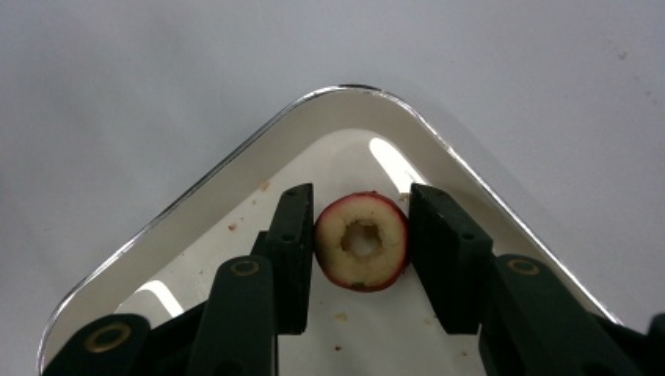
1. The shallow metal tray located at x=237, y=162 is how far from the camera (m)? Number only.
0.112
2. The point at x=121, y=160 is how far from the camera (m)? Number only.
0.139
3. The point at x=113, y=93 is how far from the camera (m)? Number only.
0.146
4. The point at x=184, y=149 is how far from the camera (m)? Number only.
0.135
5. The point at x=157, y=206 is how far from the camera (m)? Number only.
0.133
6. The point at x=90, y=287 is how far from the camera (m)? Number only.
0.113
